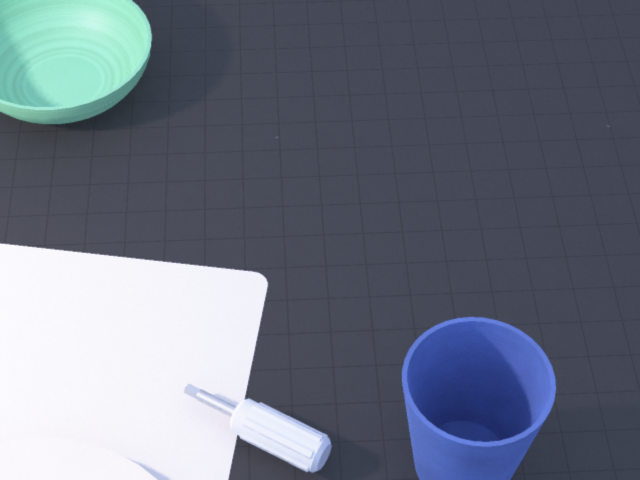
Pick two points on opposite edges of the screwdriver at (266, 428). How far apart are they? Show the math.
Physical size ≈ 10.7 cm
Edge pixels: (185, 387), (326, 458)
Apparent size = √((326 - 185)² + (458 - 387)²) = 158 px
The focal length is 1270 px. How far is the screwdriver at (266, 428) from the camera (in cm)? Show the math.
Distance = focal length × physical size / apparent size = 1270 × 10.7 / 158 = 86.0 cm
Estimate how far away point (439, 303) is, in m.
0.91
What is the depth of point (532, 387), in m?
0.78
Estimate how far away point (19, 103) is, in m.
1.03
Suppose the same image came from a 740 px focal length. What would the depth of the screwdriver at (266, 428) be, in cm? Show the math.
Distance = focal length × physical size / apparent size = 740 × 10.7 / 158 = 50.1 cm
